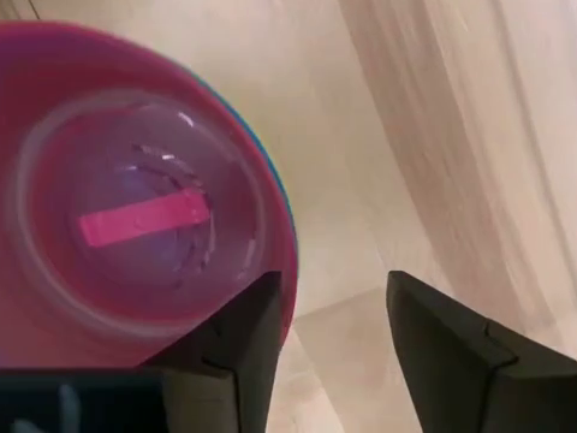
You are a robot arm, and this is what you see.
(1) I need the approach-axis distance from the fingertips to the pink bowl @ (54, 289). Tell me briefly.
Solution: I'd say 3.2 cm.
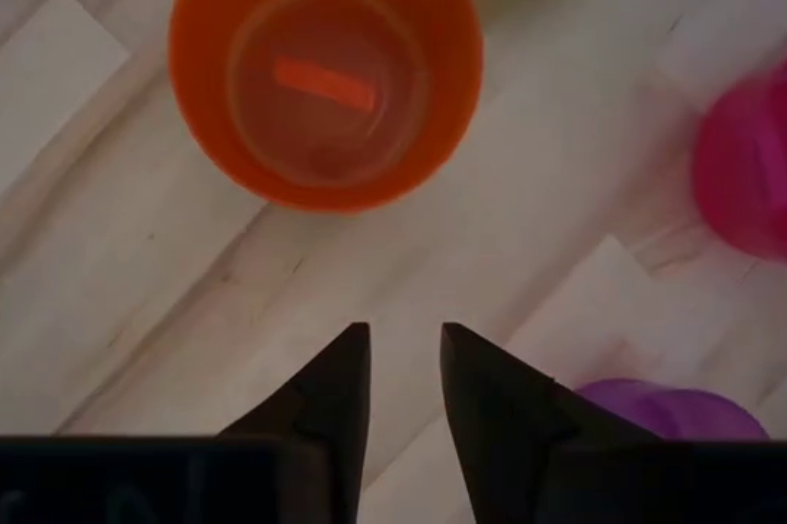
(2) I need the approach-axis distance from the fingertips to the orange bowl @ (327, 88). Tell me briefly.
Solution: I'd say 14.2 cm.
